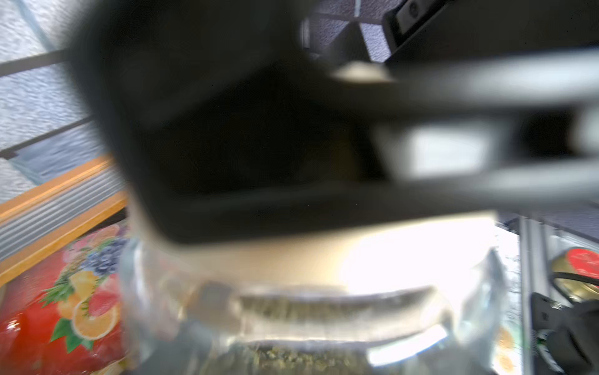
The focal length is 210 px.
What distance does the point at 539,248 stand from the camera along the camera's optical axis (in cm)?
50.9

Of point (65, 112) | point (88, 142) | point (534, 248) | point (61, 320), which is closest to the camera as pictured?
point (61, 320)

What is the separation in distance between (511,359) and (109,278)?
0.635 meters

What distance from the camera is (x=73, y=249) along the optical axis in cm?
28.0

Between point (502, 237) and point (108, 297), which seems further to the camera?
point (502, 237)

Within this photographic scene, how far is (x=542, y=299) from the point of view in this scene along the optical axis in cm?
42.6

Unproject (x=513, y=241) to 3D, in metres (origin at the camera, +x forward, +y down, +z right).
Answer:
(0.521, 0.128, 0.524)

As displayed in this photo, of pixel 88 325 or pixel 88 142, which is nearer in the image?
pixel 88 325

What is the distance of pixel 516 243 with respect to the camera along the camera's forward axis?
51.8cm

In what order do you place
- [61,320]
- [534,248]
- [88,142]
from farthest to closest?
[534,248], [88,142], [61,320]

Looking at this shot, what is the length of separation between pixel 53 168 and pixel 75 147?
0.040 meters

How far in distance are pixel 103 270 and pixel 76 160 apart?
0.204 meters

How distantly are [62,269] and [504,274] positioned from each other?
77.1 cm

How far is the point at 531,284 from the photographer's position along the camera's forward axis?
1.475 ft

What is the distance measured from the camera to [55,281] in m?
0.247

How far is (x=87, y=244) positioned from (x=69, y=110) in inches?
7.85

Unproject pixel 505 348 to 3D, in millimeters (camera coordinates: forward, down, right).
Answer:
(377, 273, 364)

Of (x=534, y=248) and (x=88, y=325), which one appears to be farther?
(x=534, y=248)

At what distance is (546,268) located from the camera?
1.552 feet

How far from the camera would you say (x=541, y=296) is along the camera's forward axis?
42.9cm

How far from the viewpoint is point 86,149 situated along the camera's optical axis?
0.351 meters

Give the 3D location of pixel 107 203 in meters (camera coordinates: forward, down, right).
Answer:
(0.225, 0.017, -0.210)

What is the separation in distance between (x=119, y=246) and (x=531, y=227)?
889 mm
